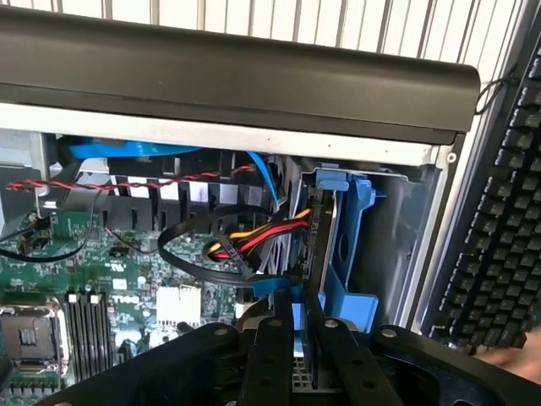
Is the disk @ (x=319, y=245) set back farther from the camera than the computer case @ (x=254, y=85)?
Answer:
Yes.
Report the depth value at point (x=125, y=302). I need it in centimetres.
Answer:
34.8
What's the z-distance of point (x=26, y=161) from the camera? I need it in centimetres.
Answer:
21.8
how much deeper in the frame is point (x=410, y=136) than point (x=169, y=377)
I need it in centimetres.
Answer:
7.4
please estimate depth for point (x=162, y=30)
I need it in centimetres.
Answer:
14.2
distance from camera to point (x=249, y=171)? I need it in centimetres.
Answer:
22.7
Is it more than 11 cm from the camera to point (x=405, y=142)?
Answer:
Yes.
